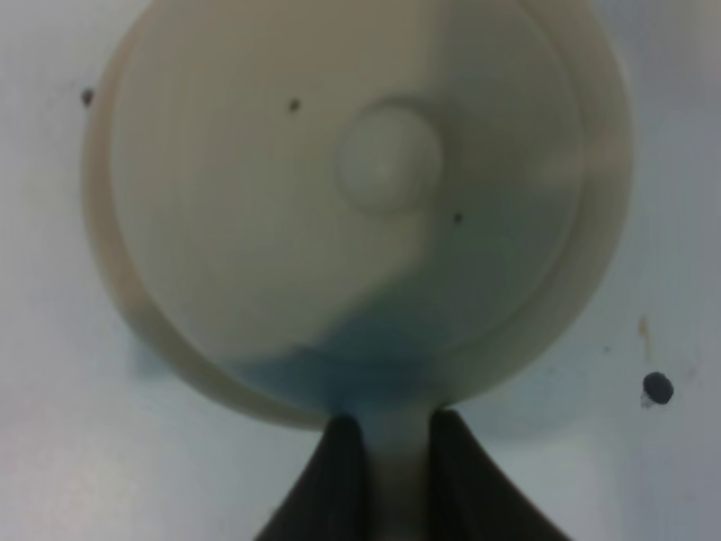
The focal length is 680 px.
- camera range to the spot at pixel [25, 160]: 15.1 centimetres
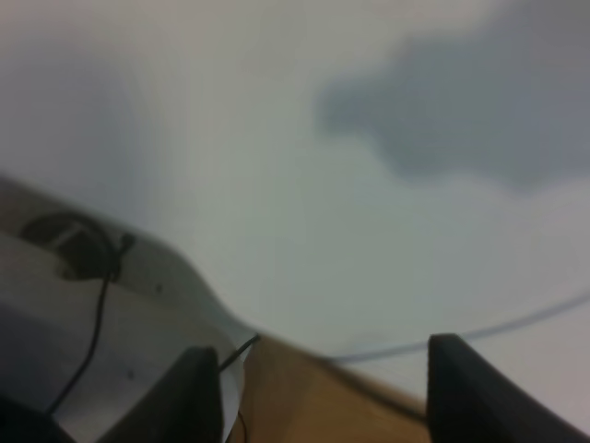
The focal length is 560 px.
- camera range to the spot at pixel [368, 178]: 28.5 centimetres
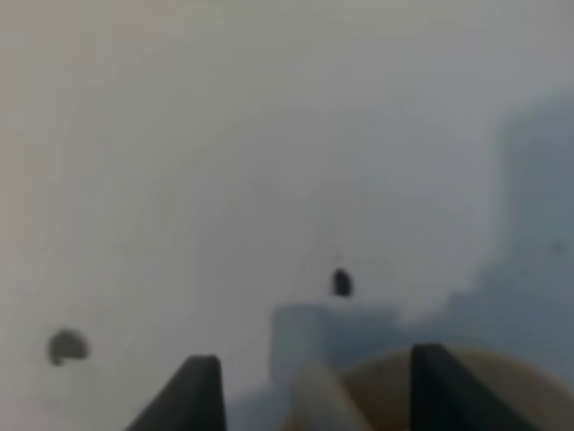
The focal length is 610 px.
- camera range to the spot at pixel [105, 150]: 15.7 centimetres
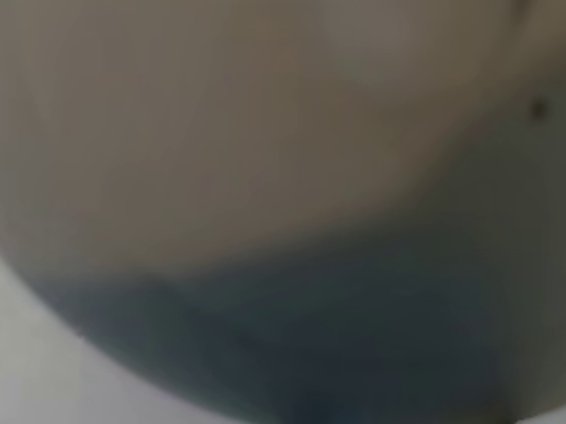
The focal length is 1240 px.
- camera range to the spot at pixel [106, 408]: 17.5 centimetres
